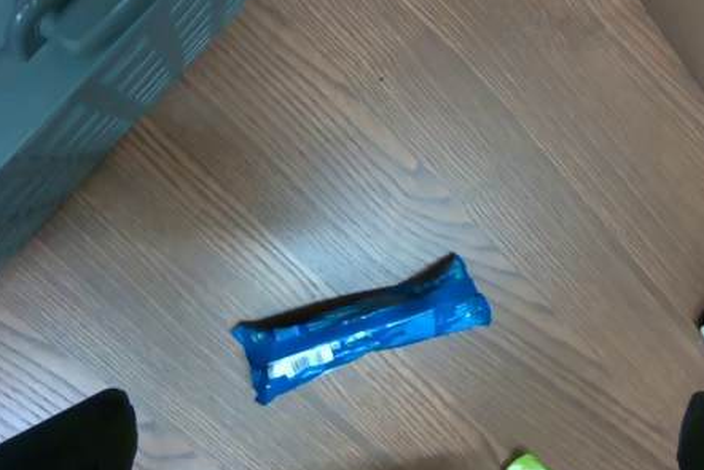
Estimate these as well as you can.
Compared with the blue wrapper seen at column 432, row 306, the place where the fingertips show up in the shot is lower.
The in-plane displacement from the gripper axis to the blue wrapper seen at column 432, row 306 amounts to 24mm to the right and 153mm down.
